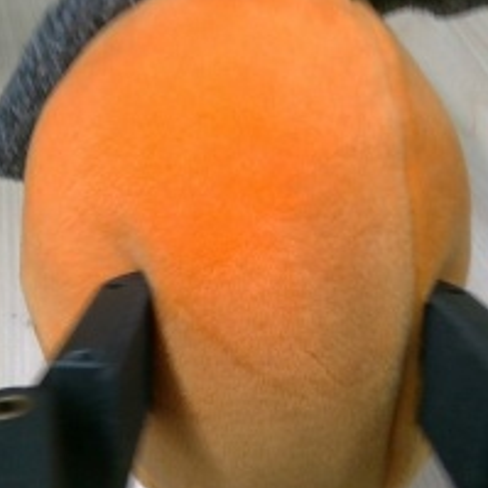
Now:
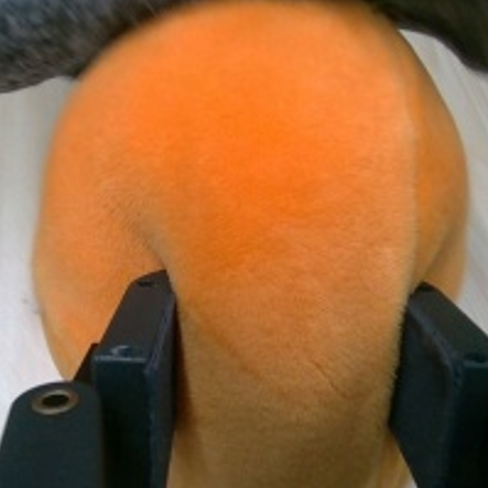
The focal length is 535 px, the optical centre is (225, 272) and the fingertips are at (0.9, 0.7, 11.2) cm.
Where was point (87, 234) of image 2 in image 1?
[60, 238]
